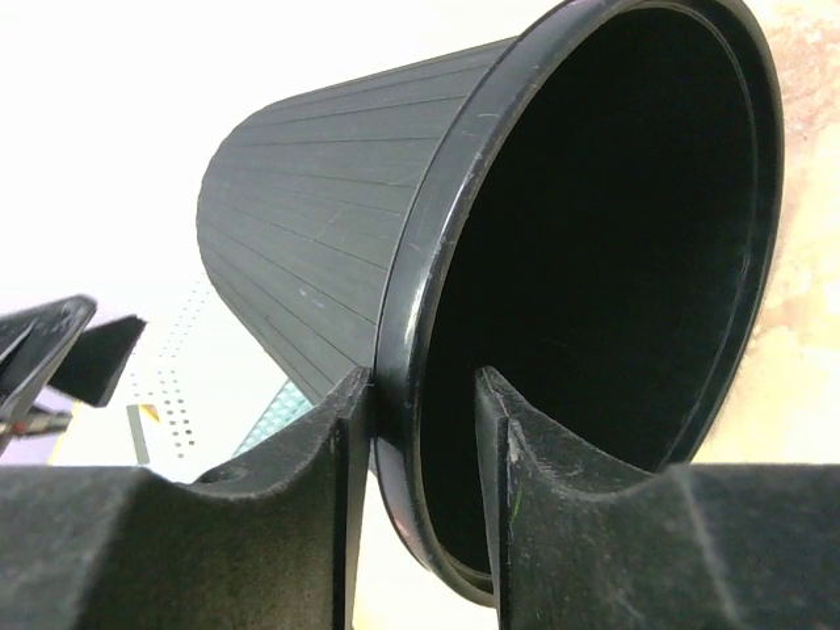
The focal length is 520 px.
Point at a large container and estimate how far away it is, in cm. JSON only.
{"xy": [544, 206], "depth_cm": 25.2}
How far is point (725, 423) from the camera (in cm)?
28.3
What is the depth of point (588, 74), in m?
0.190
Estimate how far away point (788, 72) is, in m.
0.272
